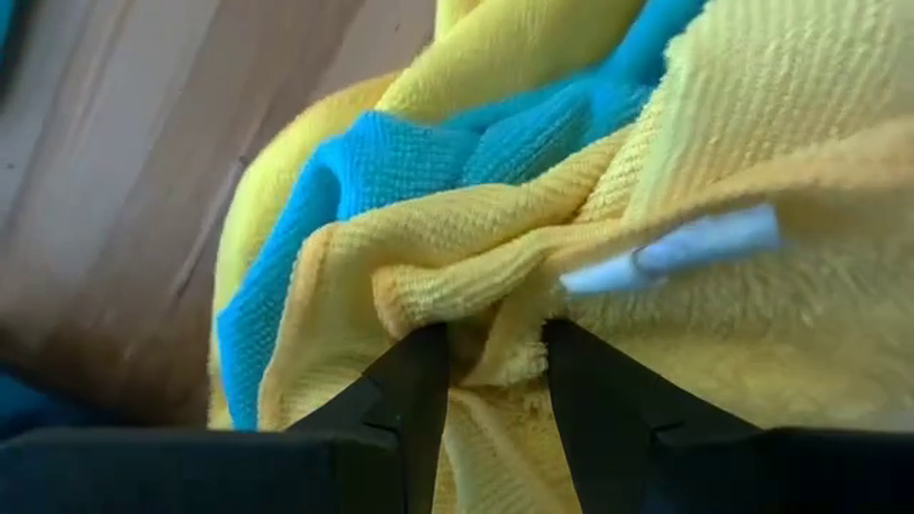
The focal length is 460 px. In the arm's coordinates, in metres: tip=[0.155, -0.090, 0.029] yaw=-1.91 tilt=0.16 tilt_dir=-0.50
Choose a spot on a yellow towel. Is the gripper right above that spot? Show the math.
Yellow towel: at (493, 336)
Spot straight below the gripper: (502, 342)
Error right in the picture ~ -0.003 m
Error up in the picture ~ 0.005 m
Picture right, in the arm's axes = (cos(yaw), sin(yaw)) = (cos(-1.91), sin(-1.91)) = (-0.333, -0.943)
Picture up, in the arm's axes = (-sin(yaw), cos(yaw)) = (0.943, -0.333)
Move = error right * picture right + error up * picture up = -0.003 * (-0.333, -0.943) + 0.005 * (0.943, -0.333) = (0.006, 0.001) m
Goal = tip + move = (0.155, -0.090) + (0.006, 0.001) = (0.161, -0.089) m
Length of the move = sqrt(0.006**2 + 0.001**2) = 0.006 m
Lined up (within 0.02 m)? 0.006 < 0.02, so yes
